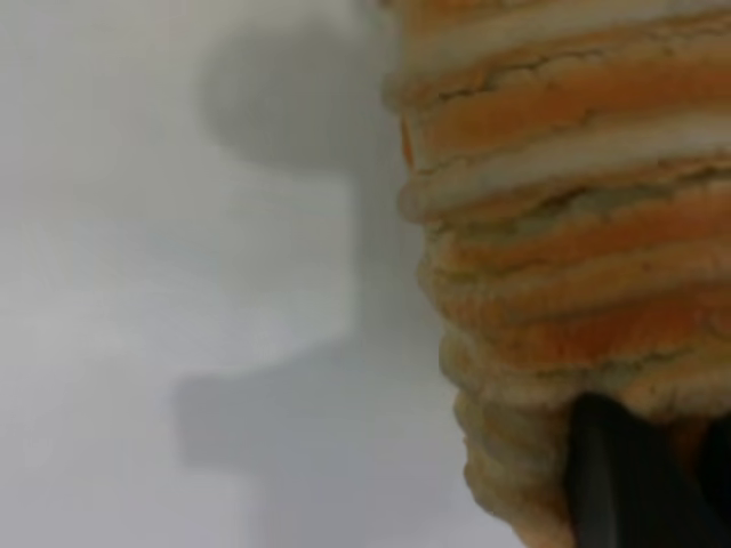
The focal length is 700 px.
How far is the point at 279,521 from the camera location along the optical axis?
186 mm

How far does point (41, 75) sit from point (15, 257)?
4.3cm

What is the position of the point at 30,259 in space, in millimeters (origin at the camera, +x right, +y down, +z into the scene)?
(-82, -5, 168)

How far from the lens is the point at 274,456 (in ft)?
0.596

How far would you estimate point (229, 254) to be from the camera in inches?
6.67

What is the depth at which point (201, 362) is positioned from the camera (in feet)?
0.576

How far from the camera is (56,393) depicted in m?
0.176

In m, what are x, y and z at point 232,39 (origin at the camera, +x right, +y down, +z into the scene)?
(-0.031, -0.054, 0.157)

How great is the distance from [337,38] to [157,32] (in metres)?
0.040

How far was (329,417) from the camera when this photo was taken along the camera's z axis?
0.590ft

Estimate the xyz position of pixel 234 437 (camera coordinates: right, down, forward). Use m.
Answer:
(-0.036, 0.040, 0.180)

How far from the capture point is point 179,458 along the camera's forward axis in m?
0.181

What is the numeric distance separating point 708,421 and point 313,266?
3.77 inches

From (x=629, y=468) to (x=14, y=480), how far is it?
0.509 feet

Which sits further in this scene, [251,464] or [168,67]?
[251,464]

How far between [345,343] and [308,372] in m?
0.012

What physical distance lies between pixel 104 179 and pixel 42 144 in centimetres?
1.5

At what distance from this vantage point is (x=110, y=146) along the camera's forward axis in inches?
6.39

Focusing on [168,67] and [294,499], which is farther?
[294,499]

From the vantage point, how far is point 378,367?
177 millimetres

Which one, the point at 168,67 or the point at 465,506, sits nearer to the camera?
the point at 168,67
